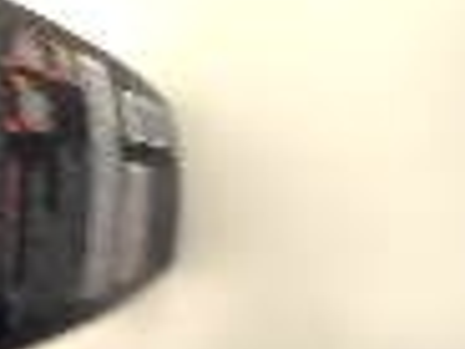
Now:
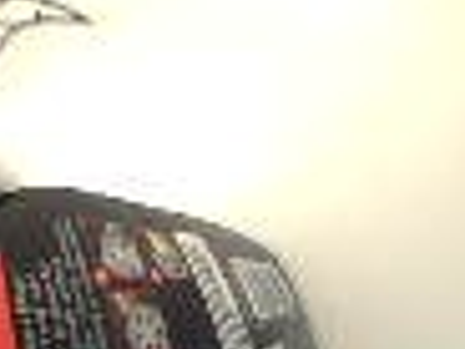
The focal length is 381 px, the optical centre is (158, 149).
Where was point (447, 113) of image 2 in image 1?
[328, 7]
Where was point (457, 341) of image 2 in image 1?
[313, 203]
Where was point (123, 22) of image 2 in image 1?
out of view
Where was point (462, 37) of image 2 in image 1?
out of view
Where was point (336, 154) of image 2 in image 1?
[226, 30]
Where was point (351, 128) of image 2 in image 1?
[242, 10]
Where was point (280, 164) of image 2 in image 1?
[178, 35]
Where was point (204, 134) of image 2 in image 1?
[118, 6]
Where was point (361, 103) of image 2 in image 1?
out of view
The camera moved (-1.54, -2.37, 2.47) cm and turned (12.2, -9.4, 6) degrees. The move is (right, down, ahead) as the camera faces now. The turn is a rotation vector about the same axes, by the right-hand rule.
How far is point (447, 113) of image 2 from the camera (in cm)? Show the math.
In image 1: (328, 7)
Lens distortion: too large to triangulate
Depth ~ 11.7 cm
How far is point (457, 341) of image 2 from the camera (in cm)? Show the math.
In image 1: (313, 203)
Lens distortion: too large to triangulate
Depth ~ 9.9 cm
